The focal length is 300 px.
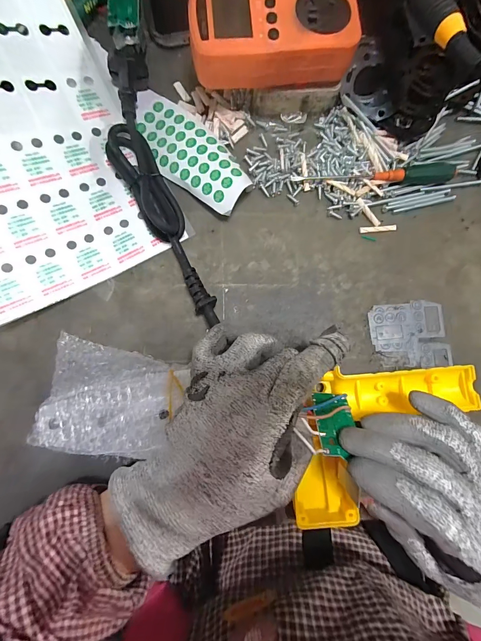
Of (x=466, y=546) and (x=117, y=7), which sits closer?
(x=466, y=546)

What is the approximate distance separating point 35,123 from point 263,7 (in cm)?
19.9

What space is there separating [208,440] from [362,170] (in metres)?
0.27

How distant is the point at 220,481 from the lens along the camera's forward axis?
0.557ft

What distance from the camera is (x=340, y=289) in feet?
0.90

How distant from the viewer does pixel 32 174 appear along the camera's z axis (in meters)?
0.24

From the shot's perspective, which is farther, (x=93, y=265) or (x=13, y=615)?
(x=93, y=265)

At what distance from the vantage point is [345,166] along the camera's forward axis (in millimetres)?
281

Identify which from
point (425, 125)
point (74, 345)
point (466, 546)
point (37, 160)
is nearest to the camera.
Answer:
point (466, 546)

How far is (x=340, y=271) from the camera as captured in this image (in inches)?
10.86

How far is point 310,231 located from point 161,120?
0.17m

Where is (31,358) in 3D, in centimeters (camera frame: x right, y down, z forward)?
(-17.3, 3.1, 24.9)

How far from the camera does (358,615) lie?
237 millimetres

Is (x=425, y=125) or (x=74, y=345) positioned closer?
(x=74, y=345)

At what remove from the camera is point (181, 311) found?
0.26m

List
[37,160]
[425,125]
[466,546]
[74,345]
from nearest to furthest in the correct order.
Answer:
[466,546]
[74,345]
[37,160]
[425,125]

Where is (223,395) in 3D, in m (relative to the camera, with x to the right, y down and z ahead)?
(-0.010, 0.045, 0.181)

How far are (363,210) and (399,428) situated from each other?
0.630ft

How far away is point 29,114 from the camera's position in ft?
0.79

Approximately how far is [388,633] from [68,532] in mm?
236

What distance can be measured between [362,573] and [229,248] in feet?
1.08

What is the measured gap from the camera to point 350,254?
0.28m

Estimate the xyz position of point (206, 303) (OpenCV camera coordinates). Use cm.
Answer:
(-2.7, -1.4, 23.7)
